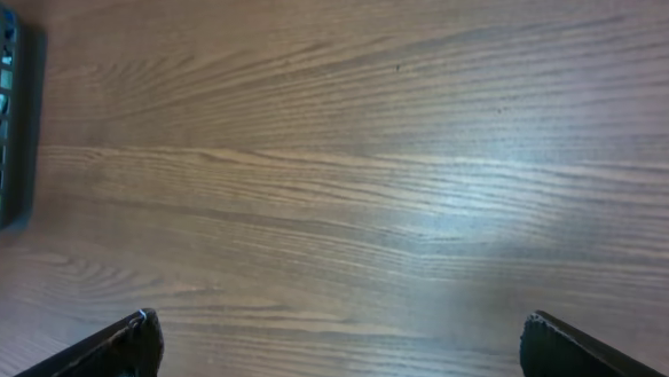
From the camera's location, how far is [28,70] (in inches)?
22.71

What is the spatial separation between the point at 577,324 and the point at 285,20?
0.413 m

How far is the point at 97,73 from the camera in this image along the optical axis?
1.798 ft

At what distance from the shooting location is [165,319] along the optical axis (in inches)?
18.10

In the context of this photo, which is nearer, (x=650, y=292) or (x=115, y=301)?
(x=650, y=292)

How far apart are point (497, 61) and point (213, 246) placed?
0.359m

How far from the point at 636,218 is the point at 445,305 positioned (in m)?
0.165

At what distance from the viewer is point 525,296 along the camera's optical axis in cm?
30.7

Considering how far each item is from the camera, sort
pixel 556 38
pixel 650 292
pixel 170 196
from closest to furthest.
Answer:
pixel 650 292, pixel 556 38, pixel 170 196

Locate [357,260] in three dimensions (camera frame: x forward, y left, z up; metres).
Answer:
(0.367, -0.023, -0.071)

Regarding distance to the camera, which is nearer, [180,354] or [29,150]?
[180,354]

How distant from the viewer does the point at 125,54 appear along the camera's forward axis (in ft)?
1.731

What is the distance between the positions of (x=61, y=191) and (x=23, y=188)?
0.058 meters

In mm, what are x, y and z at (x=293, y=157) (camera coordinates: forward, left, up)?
(406, 44, 34)

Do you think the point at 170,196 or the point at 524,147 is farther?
the point at 170,196

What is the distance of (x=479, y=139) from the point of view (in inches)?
13.05

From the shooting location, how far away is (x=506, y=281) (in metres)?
0.313

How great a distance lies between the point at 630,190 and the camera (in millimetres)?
284

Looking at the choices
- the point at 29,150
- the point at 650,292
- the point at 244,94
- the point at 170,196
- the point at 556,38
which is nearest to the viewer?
the point at 650,292

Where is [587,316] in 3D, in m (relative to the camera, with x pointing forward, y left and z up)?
(0.288, -0.200, -0.102)

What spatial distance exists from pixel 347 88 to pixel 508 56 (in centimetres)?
15.3

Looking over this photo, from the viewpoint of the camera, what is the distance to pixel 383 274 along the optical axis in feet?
1.168

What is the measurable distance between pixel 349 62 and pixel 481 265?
0.237 meters
